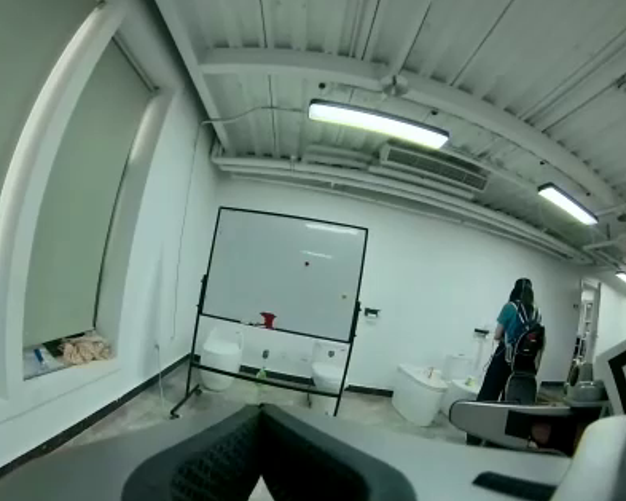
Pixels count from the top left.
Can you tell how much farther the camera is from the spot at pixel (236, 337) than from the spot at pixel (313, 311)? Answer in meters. Roughly 0.70 metres.
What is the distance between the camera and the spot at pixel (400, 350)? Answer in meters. It's 3.10 metres away.
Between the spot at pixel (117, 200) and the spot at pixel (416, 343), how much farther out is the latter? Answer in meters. Just about 1.71 metres.
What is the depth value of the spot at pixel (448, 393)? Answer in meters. It's 2.61 metres away.
